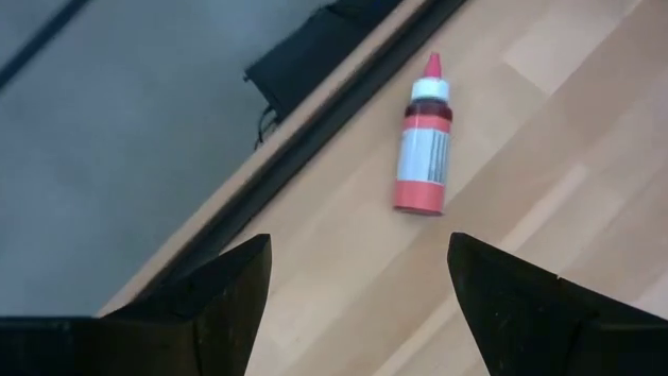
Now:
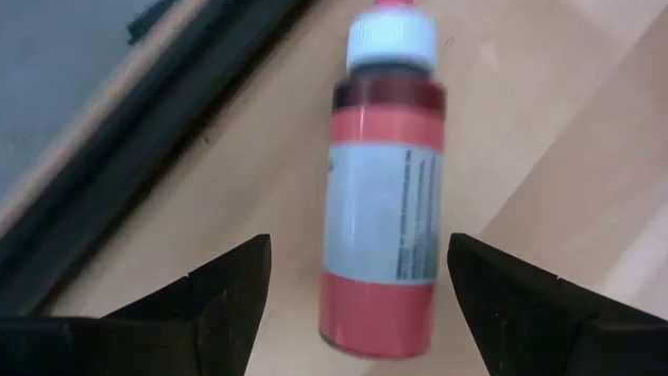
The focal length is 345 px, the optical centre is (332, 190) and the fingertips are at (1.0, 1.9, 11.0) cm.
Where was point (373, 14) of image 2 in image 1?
[424, 80]
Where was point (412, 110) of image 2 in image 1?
[438, 118]
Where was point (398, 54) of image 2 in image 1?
[433, 96]
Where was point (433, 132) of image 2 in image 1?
[446, 127]
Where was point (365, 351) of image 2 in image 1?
[413, 208]
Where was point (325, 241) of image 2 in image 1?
[398, 167]
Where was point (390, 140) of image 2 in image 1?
[428, 128]
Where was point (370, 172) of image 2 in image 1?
[419, 140]
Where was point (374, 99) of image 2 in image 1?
[422, 113]
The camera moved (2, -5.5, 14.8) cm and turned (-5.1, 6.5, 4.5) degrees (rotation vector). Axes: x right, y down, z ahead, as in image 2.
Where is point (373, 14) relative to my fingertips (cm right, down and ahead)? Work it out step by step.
Same point in image 1: (424, 80)
Lens distortion: small
With the camera's turn undone = (424, 80) rotated by (5.1, -6.5, -4.5) degrees = (375, 42)
Parallax in y = 42 - 14 = 28 px
Pixels from centre = 42 - 190 = -148 px
Depth = (focal length · move down - pixels from centre · move ahead) / parallax = (345 · (-5.5) - (-148) · 14.8) / 28 = (-1897.5 - (-2190.4)) / 28 = 292.9 / 28 = 10.5 cm
Right of the camera = (x - centre x) · depth / focal length = (373 - 332) · 10.5 / 345 = 1.2 cm
Down from the camera = (y - centre y) · depth / focal length = (14 - 190) · 10.5 / 345 = -5.4 cm
Offset = (right, down, depth) - fingertips = (1.2, -5.4, 10.5) - (1.0, 1.9, 11.0) = (0.2, -7.3, -0.5) cm
Would the fingertips close on that exact spot? no
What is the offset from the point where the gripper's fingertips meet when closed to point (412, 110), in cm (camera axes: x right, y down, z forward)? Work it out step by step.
Same point in image 1: (438, 118)
Lens distortion: small
With the camera's turn undone = (438, 118) rotated by (5.1, -6.5, -4.5) degrees = (391, 81)
Parallax in y = 81 - 110 = -29 px
Pixels from centre = 81 - 190 = -109 px
Depth = (focal length · move down - pixels from centre · move ahead) / parallax = (345 · (-5.5) - (-109) · 14.8) / (-29) = (-1897.5 - (-1613.2)) / (-29) = -284.3 / (-29) = 9.8 cm
Right of the camera = (x - centre x) · depth / focal length = (412 - 332) · 9.8 / 345 = 2.3 cm
Down from the camera = (y - centre y) · depth / focal length = (110 - 190) · 9.8 / 345 = -2.3 cm
Offset = (right, down, depth) - fingertips = (2.3, -2.3, 9.8) - (1.0, 1.9, 11.0) = (1.3, -4.2, -1.2) cm
Would the fingertips close on that exact spot? no
